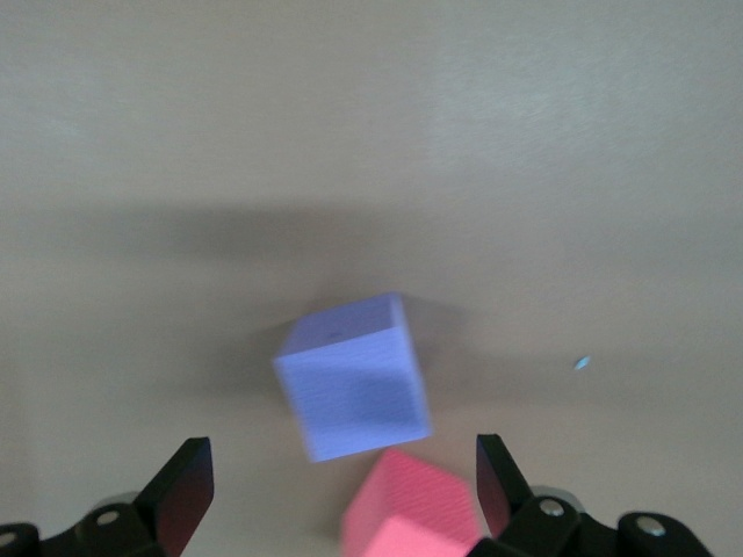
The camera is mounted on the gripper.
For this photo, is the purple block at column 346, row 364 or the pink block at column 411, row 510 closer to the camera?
I'd say the purple block.
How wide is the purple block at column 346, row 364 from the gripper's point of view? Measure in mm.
It's about 64 mm across.
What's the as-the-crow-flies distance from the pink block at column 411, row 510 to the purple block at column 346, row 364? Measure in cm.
Just about 10.3 cm.
